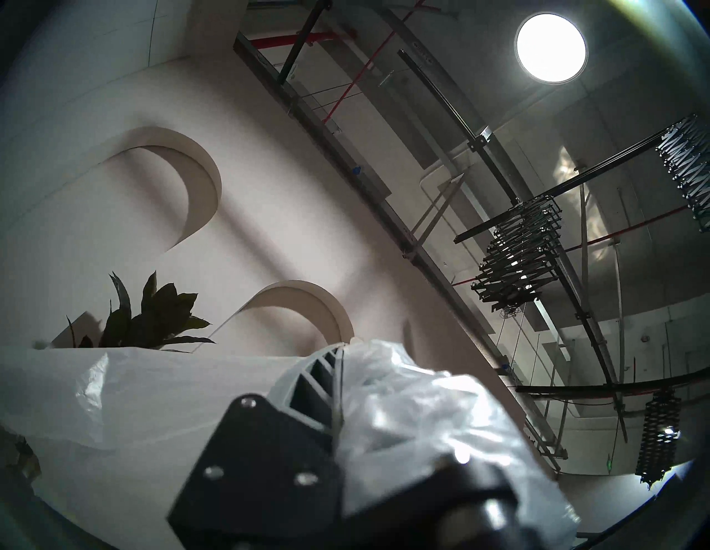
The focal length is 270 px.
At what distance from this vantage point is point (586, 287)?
1777 mm

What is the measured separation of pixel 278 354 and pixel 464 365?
65.84 inches

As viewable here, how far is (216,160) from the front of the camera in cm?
164.1

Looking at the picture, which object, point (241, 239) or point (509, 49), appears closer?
point (241, 239)

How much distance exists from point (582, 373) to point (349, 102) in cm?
598.6

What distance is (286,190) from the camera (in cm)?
186.5

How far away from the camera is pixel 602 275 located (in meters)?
3.427

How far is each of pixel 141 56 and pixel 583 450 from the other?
8.483 meters

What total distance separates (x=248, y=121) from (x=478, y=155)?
2842 mm

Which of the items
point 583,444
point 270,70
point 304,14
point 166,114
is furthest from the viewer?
point 583,444

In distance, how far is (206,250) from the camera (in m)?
1.461

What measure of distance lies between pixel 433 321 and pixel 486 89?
2.731m

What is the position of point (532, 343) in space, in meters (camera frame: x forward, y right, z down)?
(4.594, 3.343, 1.291)

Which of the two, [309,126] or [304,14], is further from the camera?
[304,14]

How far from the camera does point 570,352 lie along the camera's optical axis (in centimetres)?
410.4

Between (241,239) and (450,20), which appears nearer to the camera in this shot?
(241,239)

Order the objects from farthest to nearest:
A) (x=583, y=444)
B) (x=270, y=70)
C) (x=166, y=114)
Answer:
(x=583, y=444)
(x=270, y=70)
(x=166, y=114)

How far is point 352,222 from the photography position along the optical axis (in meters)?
2.129

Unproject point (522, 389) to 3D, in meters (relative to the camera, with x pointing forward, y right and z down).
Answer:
(2.298, 1.607, 1.083)

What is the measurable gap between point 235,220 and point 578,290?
3.986m

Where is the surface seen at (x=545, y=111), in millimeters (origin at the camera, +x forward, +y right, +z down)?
(2555, 2172, -1794)

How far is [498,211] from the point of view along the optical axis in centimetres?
359.1

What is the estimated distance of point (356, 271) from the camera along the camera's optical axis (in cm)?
200.5
